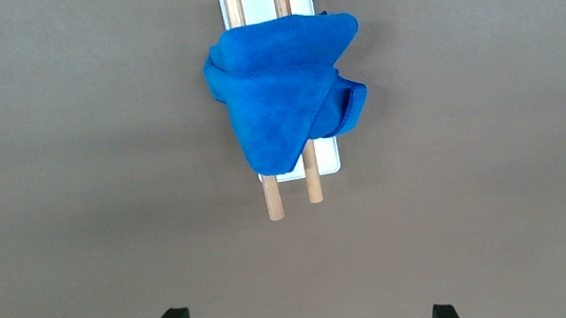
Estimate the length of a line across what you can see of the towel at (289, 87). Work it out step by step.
Physical span: about 11.6 cm
Endpoints: (274, 20), (303, 145)
Apparent span = sqrt((303 - 274)^2 + (145 - 20)^2) = 128 px
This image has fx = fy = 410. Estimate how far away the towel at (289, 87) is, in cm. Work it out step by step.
Depth = focal length * physical span / apparent span = 410 * 11.6 / 128 = 37.2 cm
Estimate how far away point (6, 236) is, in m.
0.527
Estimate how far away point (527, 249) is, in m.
0.580
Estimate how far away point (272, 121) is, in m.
0.375
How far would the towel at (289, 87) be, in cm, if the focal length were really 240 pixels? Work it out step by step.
Depth = focal length * physical span / apparent span = 240 * 11.6 / 128 = 21.8 cm
